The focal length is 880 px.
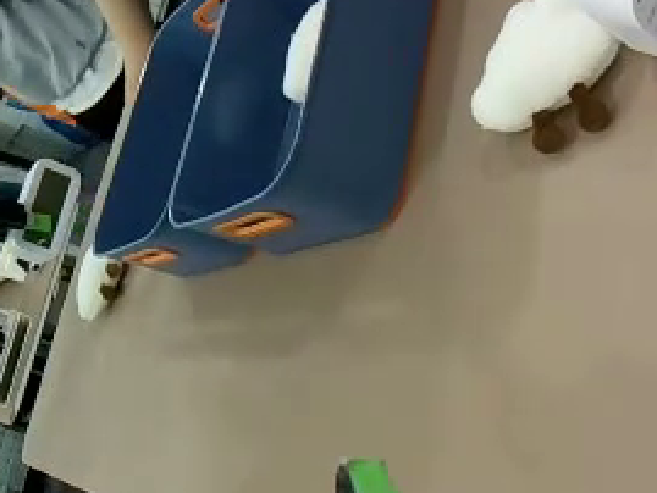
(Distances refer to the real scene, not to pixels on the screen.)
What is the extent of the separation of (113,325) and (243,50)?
424 millimetres

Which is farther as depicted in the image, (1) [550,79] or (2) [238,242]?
(2) [238,242]

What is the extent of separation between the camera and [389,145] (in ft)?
1.987

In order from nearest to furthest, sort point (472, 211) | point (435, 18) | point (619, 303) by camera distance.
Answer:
1. point (619, 303)
2. point (472, 211)
3. point (435, 18)

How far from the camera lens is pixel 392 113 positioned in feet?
2.002

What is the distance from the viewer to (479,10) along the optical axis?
605 mm

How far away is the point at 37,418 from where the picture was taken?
117.8cm

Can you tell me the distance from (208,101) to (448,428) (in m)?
0.377

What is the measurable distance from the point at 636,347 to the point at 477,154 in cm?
19.4

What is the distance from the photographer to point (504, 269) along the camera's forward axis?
504 mm

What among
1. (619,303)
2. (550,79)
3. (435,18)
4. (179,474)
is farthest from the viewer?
(179,474)

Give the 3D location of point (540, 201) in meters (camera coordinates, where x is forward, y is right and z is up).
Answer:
(0.495, 0.122, 0.025)

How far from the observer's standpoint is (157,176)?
3.023ft

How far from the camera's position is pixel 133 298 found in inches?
39.63

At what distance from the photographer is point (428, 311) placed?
1.798ft

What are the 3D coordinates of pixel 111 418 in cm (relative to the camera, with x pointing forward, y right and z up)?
(93.4, -23.4, -19.0)

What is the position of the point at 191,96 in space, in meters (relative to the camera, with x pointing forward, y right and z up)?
(0.957, -0.148, 0.166)

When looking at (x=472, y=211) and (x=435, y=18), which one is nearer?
(x=472, y=211)

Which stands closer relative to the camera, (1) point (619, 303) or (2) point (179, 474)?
(1) point (619, 303)

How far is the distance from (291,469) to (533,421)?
0.222 meters

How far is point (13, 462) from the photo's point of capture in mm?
2083

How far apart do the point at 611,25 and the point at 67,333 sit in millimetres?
958

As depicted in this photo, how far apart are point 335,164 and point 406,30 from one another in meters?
0.129
